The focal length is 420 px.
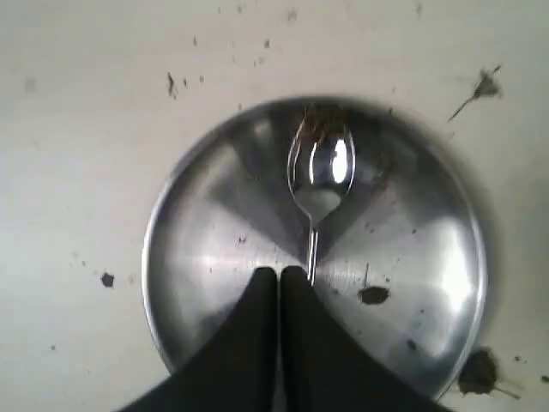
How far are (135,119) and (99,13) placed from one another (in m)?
0.069

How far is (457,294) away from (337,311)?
71 mm

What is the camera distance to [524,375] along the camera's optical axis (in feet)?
0.850

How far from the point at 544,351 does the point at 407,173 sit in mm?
137

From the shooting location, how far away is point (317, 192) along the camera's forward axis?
0.257m

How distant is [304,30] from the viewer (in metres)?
0.261

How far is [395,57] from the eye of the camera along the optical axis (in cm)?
25.9

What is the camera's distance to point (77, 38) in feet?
0.874

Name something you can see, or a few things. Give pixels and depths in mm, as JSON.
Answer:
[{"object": "silver spoon", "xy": [319, 172], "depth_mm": 255}, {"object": "round steel plate", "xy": [215, 223], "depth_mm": 263}]

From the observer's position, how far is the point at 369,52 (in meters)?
0.260

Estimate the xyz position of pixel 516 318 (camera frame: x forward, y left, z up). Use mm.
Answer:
(259, -148, -79)

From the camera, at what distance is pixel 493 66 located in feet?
0.842

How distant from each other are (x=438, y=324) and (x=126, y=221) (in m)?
0.201

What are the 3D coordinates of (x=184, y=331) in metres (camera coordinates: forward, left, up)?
(0.262, 0.054, -0.089)

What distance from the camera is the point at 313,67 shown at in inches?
10.28
